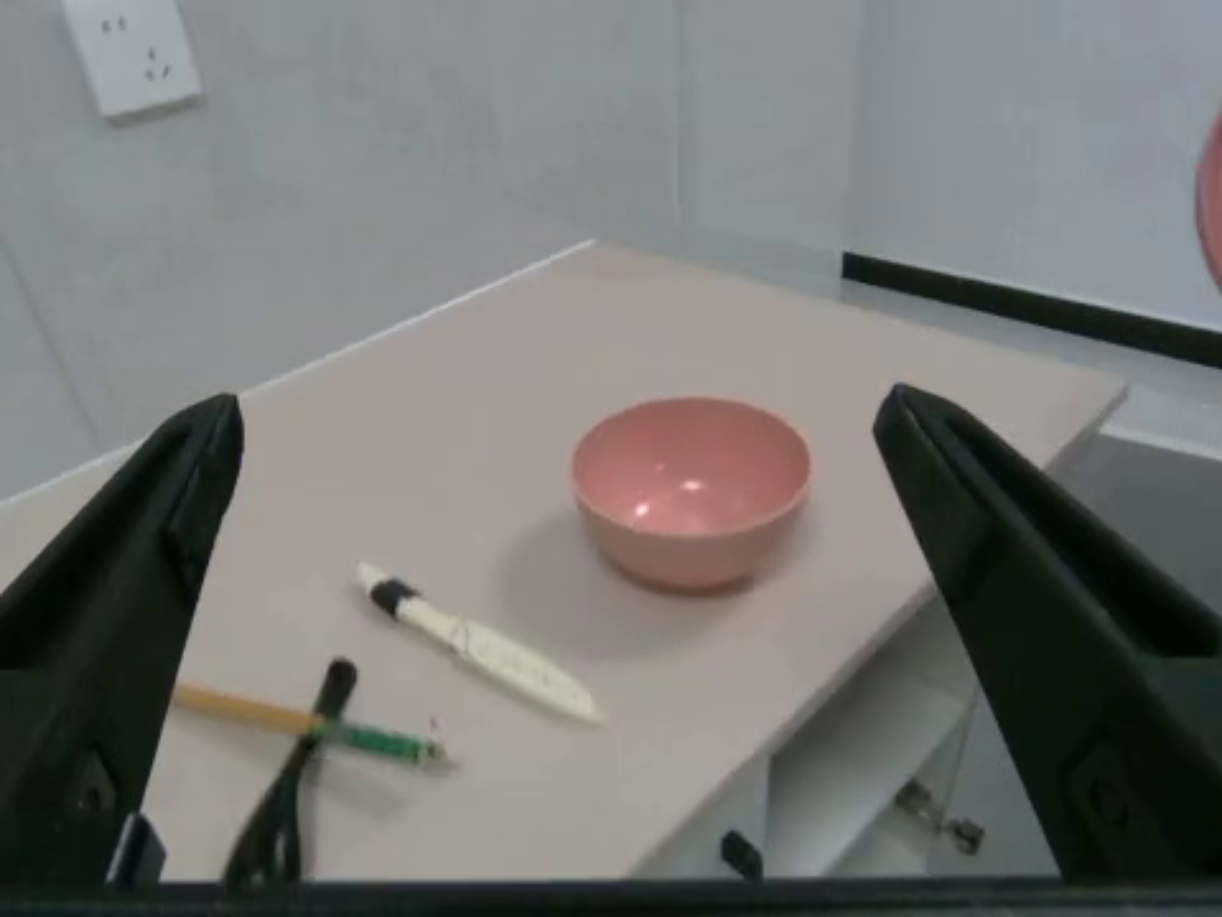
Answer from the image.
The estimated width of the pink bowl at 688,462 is 139 mm.
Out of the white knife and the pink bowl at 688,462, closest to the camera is the white knife.
